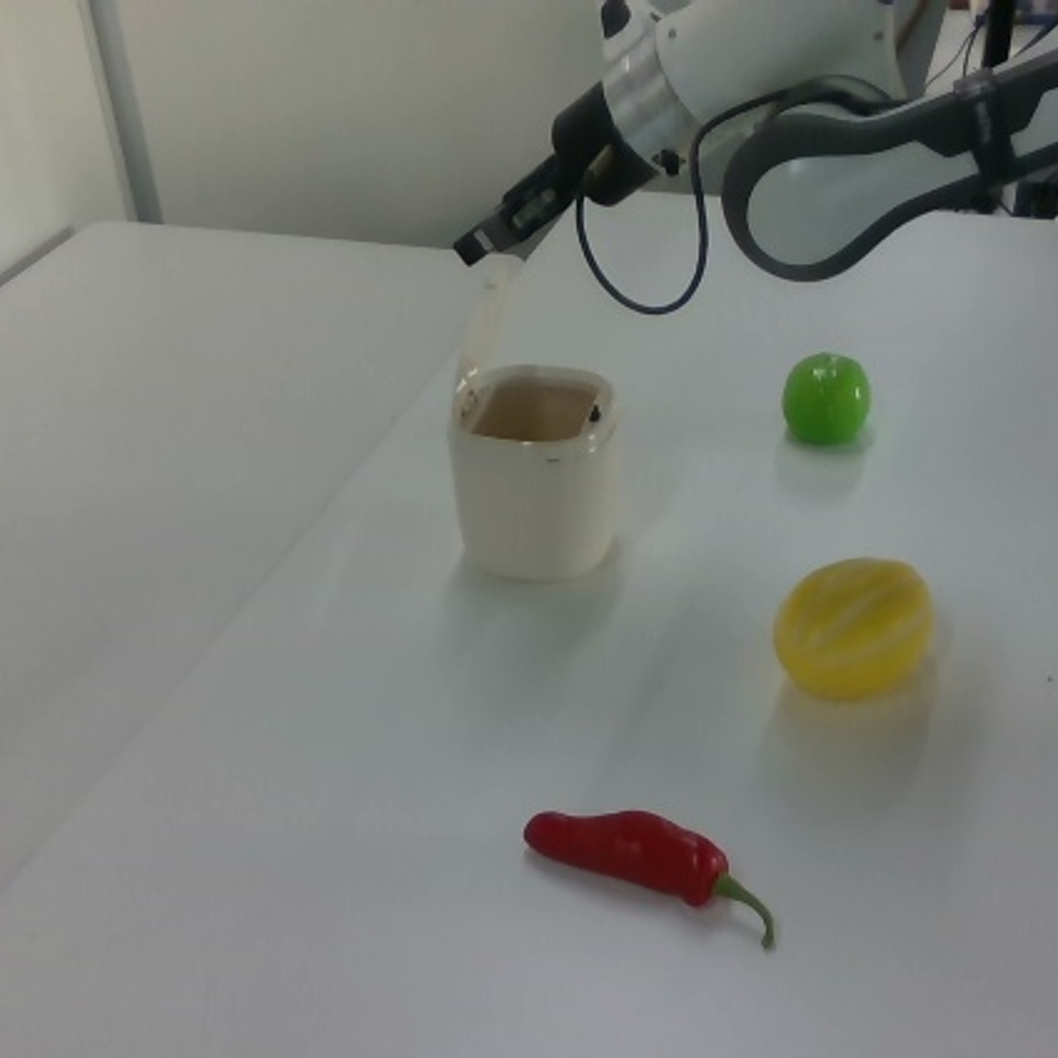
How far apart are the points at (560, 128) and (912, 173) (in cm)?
26.8
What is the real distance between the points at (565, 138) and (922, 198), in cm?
26.5
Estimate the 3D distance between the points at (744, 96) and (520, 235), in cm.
18.2
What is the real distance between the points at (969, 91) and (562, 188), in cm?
29.5
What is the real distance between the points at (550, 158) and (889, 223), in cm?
28.8
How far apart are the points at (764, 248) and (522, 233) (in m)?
0.200
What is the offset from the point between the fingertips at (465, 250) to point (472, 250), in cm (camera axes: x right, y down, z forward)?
0.6, 0.4, -1.7
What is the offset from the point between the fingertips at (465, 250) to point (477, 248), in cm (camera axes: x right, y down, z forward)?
1.0, 0.3, -2.2
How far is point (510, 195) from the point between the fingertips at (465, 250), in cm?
7.5
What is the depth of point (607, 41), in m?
1.031
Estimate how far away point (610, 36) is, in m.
1.030
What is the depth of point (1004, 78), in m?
0.856
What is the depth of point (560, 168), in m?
1.050
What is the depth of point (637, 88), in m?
0.993
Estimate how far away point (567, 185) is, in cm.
105.4
